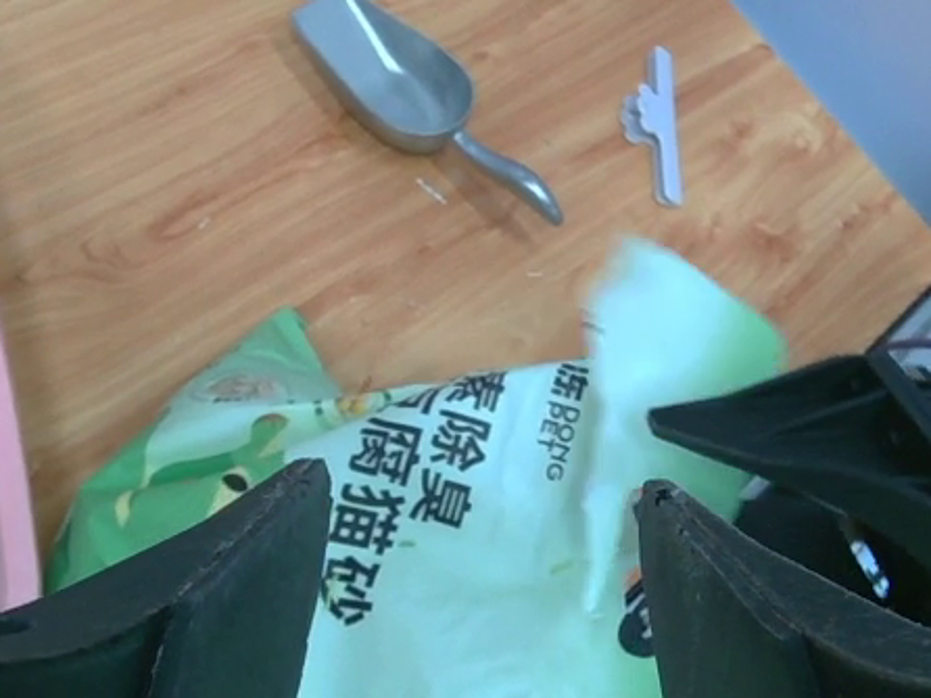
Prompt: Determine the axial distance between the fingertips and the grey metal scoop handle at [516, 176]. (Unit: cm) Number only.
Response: 37.8

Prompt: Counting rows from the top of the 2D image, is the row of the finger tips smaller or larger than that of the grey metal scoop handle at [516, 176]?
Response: Larger.

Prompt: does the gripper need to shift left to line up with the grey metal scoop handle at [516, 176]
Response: No.

